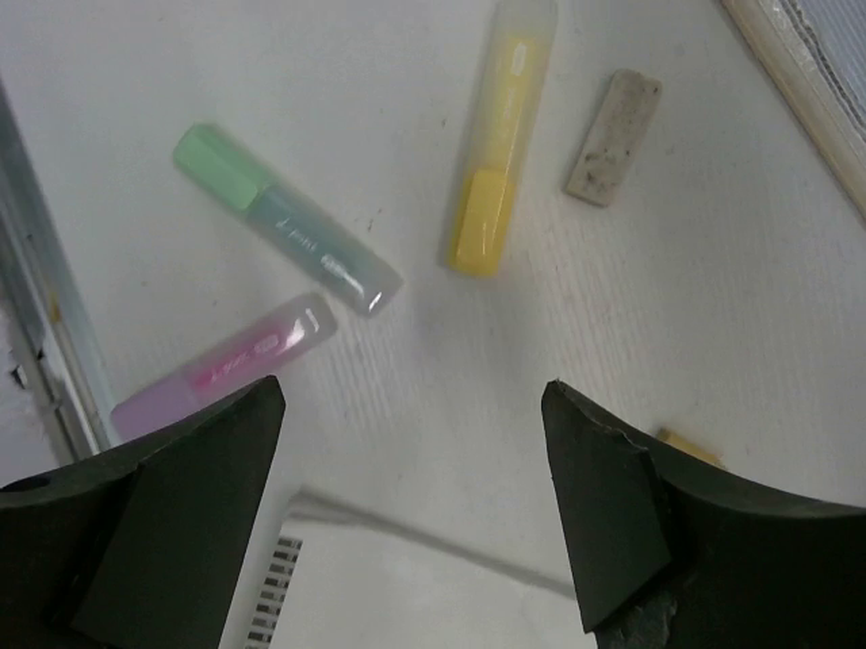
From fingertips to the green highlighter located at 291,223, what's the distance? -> approx. 12.2 cm
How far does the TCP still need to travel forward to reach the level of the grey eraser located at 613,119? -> approx. 12.4 cm
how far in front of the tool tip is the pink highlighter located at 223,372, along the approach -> approx. 6.0 cm
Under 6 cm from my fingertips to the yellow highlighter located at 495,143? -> nope
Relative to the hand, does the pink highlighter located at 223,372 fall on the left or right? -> left
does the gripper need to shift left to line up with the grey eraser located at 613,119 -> nope
